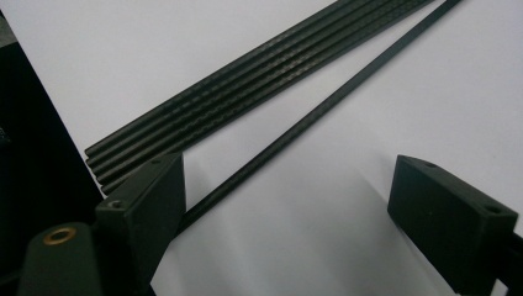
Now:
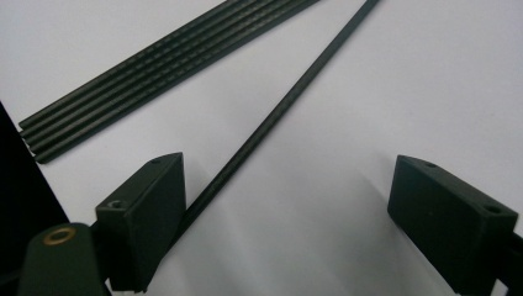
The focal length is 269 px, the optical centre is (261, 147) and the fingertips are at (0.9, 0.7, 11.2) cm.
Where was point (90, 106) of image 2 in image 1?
[143, 142]
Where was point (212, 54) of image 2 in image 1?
[255, 100]
